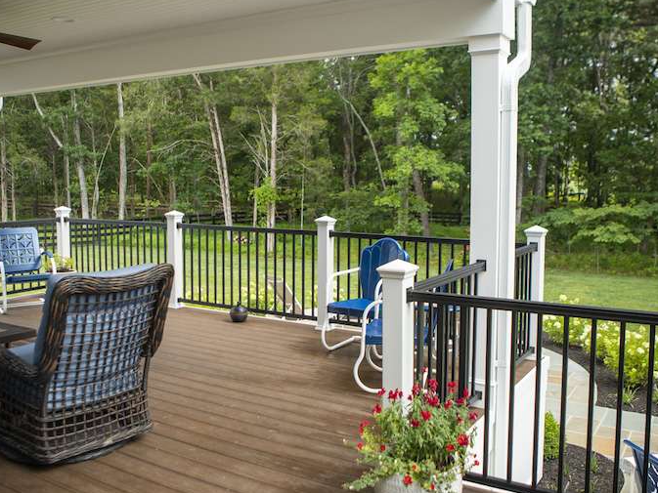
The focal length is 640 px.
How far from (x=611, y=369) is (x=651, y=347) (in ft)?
21.1

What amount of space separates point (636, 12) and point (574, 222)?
5488mm

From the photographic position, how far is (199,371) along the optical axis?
4.72m

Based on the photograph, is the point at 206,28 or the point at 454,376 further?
the point at 206,28

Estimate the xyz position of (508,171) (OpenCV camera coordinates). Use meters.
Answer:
(1.24, -0.52, 4.38)

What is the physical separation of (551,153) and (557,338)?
24.6 feet

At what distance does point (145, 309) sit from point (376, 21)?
103 inches

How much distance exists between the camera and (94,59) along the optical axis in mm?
6328

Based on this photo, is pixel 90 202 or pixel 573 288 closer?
pixel 573 288

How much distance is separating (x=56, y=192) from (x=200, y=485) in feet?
66.0

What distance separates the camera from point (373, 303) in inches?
171

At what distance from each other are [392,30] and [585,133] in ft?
41.5

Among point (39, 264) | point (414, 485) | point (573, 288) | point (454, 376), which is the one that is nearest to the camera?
point (414, 485)

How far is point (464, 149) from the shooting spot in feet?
53.4

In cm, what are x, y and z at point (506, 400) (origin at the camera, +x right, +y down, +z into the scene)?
(127, 110, 462)

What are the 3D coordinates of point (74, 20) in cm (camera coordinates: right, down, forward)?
(-211, -188, 530)

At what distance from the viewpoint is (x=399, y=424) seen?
2637 mm

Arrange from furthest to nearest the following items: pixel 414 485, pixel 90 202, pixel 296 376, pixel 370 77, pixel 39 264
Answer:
pixel 90 202
pixel 370 77
pixel 39 264
pixel 296 376
pixel 414 485

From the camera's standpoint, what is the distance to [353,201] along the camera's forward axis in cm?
1836

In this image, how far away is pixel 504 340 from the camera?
447cm

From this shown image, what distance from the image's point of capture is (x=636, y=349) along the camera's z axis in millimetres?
7284

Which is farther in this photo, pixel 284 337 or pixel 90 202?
pixel 90 202

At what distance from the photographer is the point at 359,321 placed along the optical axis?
575 cm
